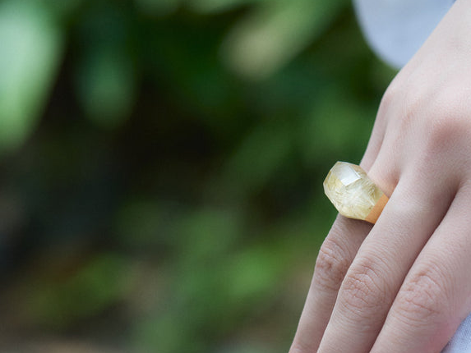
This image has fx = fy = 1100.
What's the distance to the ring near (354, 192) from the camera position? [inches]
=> Looks like 11.0 inches.
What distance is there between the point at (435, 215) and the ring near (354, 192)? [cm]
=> My estimate is 2.3 centimeters.
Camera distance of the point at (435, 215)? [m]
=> About 0.270 meters.
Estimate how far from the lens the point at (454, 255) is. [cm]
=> It's about 26.0 centimeters away.
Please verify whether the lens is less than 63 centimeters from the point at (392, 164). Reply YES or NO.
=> YES
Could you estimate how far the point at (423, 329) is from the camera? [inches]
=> Somewhere near 10.4 inches.
